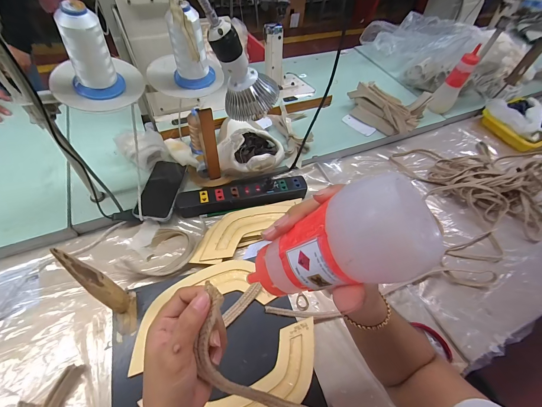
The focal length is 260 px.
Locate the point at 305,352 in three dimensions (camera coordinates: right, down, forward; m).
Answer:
(0.058, 0.250, 0.433)

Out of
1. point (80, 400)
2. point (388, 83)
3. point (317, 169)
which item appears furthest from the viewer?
point (388, 83)

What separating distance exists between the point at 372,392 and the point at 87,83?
65.8cm

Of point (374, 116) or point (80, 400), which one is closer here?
point (80, 400)

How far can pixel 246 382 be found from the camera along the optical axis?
0.409m

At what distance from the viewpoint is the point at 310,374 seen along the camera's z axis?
0.419 m

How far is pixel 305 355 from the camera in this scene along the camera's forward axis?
1.414ft

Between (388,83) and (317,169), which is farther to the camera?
(388,83)

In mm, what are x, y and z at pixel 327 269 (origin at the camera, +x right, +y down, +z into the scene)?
(35, 41, 160)

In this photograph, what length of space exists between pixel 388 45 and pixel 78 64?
1.027 meters

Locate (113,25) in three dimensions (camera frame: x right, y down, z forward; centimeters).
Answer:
(-34.3, -38.6, 56.2)

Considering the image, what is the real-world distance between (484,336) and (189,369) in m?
0.560

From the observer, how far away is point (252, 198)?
1.942 ft

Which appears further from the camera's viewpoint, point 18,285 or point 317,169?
point 317,169

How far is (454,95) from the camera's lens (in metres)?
0.813

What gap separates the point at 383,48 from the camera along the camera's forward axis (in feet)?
3.190

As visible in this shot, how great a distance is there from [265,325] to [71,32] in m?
0.512

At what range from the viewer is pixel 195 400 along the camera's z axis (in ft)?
0.769

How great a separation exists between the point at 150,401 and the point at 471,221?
76.0cm

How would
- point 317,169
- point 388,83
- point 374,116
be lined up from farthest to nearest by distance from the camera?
point 388,83 > point 374,116 > point 317,169

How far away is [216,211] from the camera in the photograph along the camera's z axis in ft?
1.926

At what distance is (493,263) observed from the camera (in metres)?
0.585

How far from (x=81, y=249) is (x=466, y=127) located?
3.846 feet
